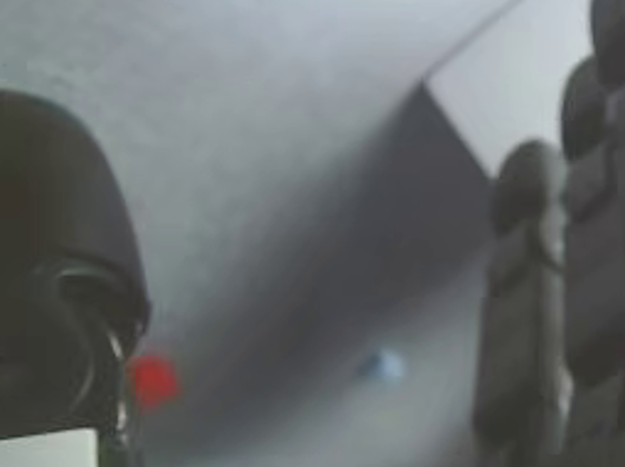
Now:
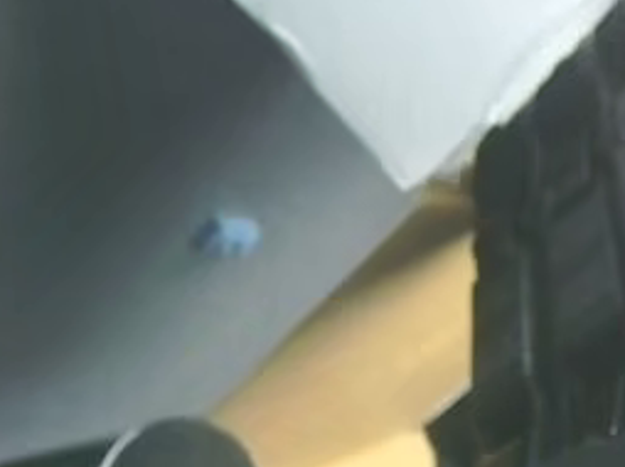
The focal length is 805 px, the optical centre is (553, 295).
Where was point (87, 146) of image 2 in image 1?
[337, 300]
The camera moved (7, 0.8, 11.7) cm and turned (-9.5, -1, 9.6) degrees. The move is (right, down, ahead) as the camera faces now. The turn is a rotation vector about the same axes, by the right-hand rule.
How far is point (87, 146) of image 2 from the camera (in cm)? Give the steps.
In image 1: (337, 300)
Lens distortion: small
Without the rotation = (337, 300) rotated by (9.5, 1, -9.6) degrees = (343, 202)
Shift in x = 343 - 87 = 256 px
Pixels from centre = 343 - 553 = -210 px
Depth = (focal length · move right - pixels from centre · move ahead) / shift = (805 · 7 - (-210) · 11.7) / 256 = (5635 - (-2457)) / 256 = 8092 / 256 = 31.6 cm
